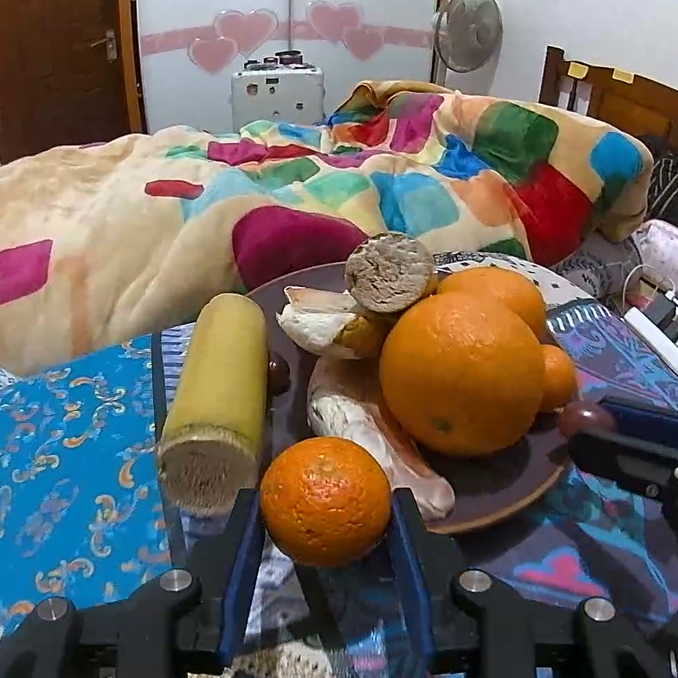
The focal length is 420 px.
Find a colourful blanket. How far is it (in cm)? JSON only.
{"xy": [68, 253], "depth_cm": 39.2}
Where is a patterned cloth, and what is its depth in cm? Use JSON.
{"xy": [304, 653], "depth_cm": 12.6}
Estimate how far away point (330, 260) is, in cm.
41.5
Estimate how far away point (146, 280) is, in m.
0.39
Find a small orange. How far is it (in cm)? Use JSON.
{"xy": [324, 491], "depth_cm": 10.5}
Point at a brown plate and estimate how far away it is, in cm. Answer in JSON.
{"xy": [496, 485], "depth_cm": 15.7}
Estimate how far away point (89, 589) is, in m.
0.14
